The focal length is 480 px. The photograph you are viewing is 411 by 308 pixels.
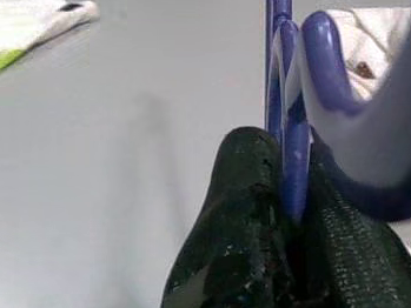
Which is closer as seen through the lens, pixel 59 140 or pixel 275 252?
pixel 275 252

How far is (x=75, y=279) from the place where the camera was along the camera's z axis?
25.5 centimetres

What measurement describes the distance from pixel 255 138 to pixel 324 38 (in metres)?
0.024

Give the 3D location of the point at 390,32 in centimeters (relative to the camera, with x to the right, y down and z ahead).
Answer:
(22.5, -14.8, 55.5)

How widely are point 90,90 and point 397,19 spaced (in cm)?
40.0

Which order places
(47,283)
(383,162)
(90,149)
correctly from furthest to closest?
(90,149), (47,283), (383,162)

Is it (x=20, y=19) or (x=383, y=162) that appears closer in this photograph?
(x=383, y=162)

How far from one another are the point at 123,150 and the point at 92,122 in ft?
0.158

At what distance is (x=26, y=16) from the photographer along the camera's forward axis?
1.756ft

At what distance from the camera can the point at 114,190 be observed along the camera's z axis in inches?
12.35

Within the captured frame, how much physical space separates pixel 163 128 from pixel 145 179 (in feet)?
0.218

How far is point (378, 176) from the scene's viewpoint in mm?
63

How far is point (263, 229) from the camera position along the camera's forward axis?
0.067m

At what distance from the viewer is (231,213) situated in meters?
0.069

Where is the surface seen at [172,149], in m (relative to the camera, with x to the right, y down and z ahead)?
(-0.024, -0.004, 0.356)

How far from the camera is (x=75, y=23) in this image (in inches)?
21.37

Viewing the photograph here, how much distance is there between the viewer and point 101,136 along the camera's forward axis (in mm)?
366

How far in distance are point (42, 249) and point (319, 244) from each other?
0.232m

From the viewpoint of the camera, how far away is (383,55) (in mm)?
509

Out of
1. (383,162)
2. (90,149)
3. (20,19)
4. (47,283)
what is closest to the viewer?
(383,162)

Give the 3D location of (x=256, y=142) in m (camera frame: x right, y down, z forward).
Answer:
(0.009, -0.002, 0.085)

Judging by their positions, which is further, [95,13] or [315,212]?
[95,13]

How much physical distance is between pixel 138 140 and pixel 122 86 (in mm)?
93
